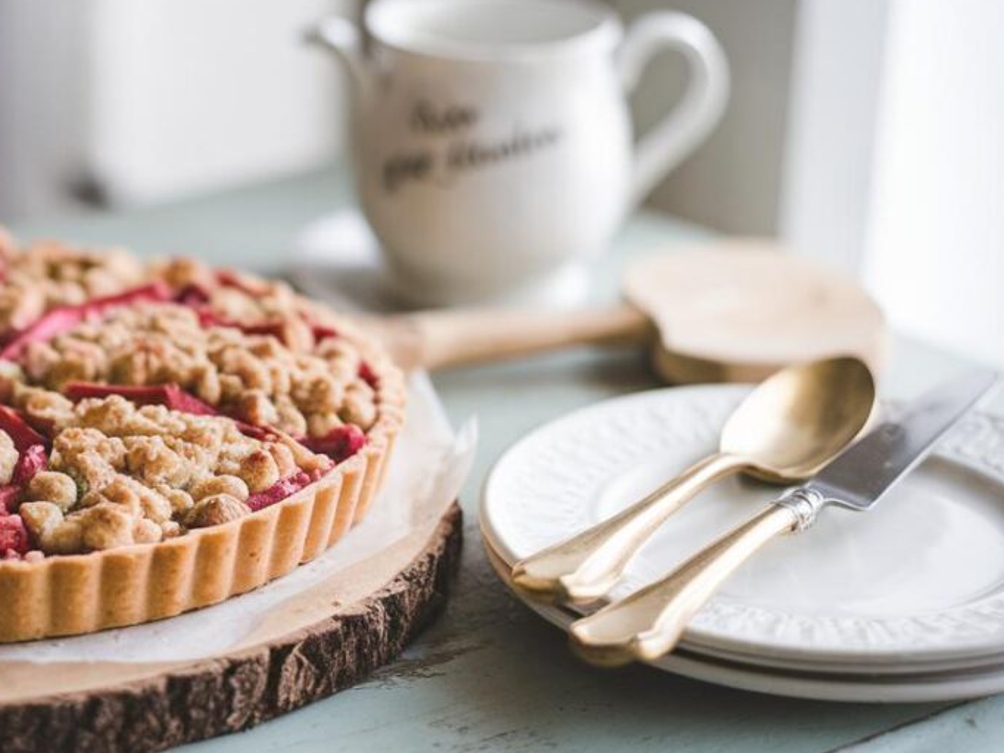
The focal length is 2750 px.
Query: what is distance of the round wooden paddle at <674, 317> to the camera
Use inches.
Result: About 36.5 in.
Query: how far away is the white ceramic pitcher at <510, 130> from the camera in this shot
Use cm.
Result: About 94.2 cm.
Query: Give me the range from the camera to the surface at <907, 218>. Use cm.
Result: About 110.0 cm.
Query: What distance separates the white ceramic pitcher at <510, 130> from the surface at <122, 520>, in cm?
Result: About 29.9 cm.
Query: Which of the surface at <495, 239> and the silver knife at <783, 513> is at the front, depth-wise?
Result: The silver knife at <783, 513>.
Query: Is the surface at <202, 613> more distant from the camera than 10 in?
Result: Yes.
